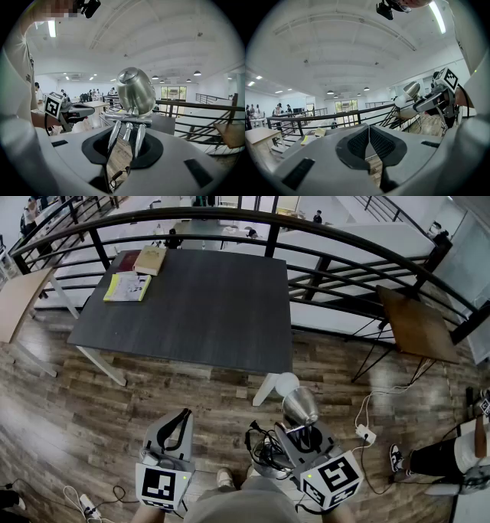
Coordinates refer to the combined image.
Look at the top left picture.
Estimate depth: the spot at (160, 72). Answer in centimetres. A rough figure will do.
Close to 550 cm.
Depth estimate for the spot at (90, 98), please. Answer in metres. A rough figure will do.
5.02 m or so.
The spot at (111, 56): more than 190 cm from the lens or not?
yes
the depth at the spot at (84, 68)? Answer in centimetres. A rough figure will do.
Close to 229 cm.
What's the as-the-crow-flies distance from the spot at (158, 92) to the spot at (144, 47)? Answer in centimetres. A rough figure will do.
Close to 653 cm.
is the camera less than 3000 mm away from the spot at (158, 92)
no
